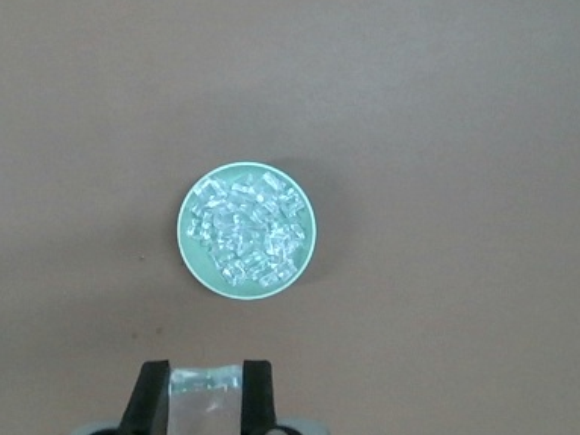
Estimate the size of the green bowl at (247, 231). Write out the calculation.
Actual size ≈ 13.7 cm
Edges: (246, 161), (246, 299)
Size in pixels = 299 − 161 = 138 px
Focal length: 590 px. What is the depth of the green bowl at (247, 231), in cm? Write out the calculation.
Distance from the camera = focal length × actual size / size in pixels = 590 × 13.7 / 138 = 58.6 cm
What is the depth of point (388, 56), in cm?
60.0
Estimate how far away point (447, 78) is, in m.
0.599
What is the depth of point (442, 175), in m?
0.606
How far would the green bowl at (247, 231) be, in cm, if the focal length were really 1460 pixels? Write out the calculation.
Distance from the camera = focal length × actual size / size in pixels = 1460 × 13.7 / 138 = 144.9 cm
